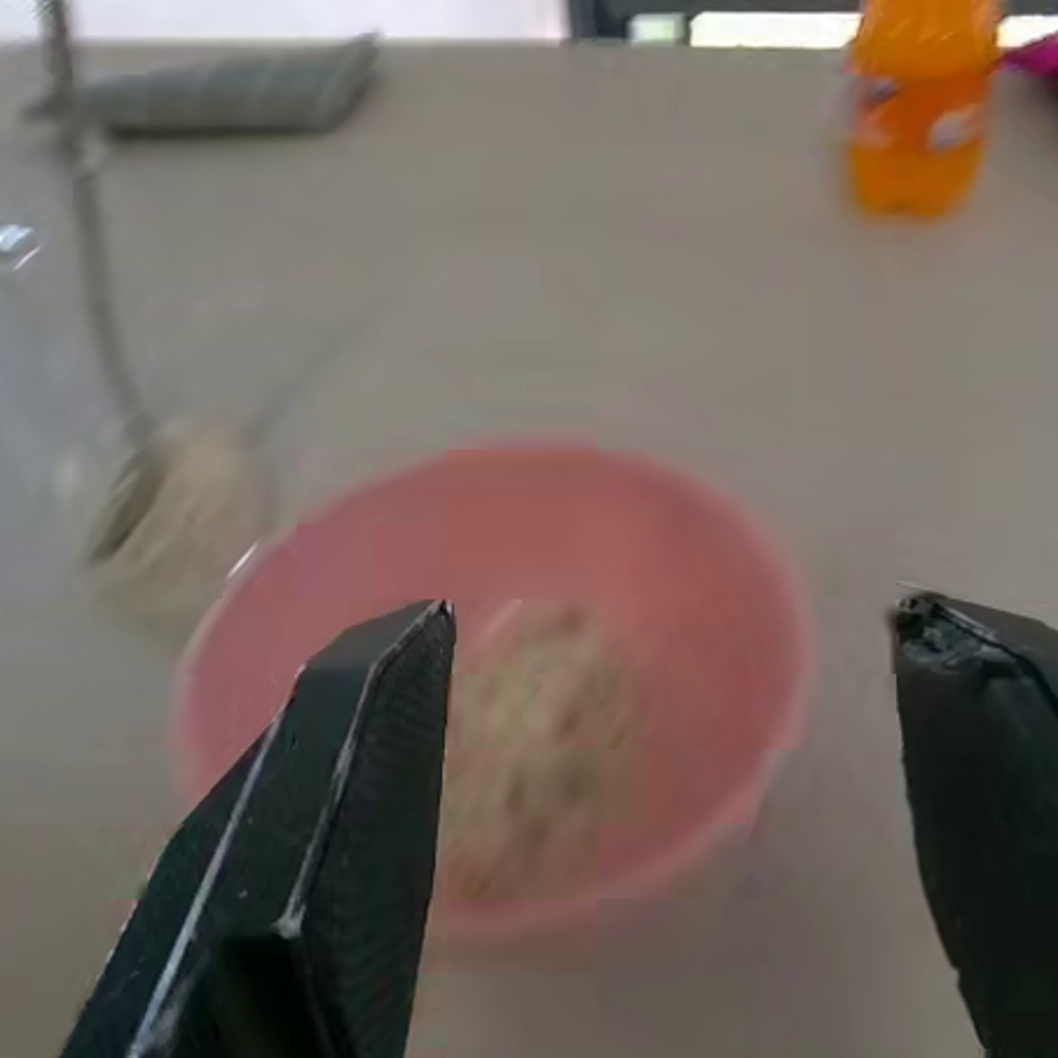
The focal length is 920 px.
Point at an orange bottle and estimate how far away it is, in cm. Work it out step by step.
Location: (921, 52)
Opposite edges: (851, 105), (987, 108)
Span in the image = √((987 - 851)² + (108 - 105)²) = 136 px
True span ≈ 6.0 cm
Distance from the camera = focal length · true span / span in the image = 920 · 6.0 / 136 = 40.6 cm
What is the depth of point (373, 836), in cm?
7.0
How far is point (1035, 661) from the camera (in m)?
0.075
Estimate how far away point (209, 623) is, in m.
0.216
